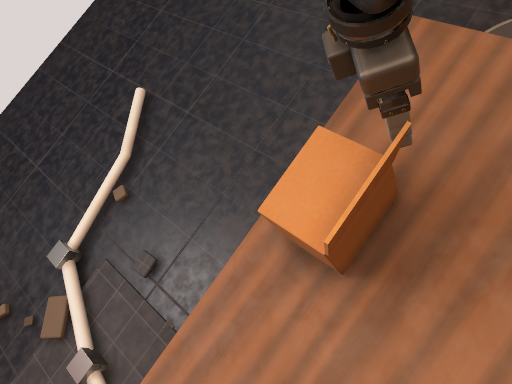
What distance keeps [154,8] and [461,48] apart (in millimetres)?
2122

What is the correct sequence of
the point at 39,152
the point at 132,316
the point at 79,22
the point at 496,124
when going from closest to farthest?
the point at 496,124, the point at 132,316, the point at 39,152, the point at 79,22

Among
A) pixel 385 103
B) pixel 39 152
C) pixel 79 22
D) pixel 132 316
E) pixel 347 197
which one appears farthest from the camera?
pixel 79 22

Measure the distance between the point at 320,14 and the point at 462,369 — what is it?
1.68m

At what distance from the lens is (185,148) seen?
1.79 meters

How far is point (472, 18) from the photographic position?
58.71 inches

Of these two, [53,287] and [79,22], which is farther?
[79,22]

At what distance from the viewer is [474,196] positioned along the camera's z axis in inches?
19.16

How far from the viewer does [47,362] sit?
5.293ft

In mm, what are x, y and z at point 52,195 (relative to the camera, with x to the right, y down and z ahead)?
(-1018, 18, 2020)

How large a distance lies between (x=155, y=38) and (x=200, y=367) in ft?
6.66

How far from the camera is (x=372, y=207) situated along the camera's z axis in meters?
0.47

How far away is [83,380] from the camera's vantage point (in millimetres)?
1431

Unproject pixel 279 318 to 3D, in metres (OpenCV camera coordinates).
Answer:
(0.030, 0.163, 0.521)

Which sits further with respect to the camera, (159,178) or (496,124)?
(159,178)

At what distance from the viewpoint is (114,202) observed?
6.020ft

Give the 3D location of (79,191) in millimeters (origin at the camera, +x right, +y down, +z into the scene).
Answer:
(-854, -2, 1954)

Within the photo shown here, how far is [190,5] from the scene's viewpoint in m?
2.19

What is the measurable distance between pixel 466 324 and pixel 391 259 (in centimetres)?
10.4

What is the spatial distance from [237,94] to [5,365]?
1.53 meters

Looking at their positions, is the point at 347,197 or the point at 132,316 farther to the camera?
the point at 132,316

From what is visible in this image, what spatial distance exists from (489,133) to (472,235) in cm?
13.7

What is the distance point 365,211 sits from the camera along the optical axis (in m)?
0.46
